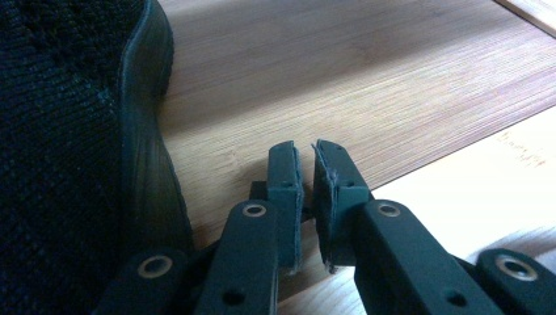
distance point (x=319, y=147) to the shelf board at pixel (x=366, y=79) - 6.9 cm
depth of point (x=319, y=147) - 9.2 cm
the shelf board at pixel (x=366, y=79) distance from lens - 14.2 cm
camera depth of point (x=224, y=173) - 11.3 cm
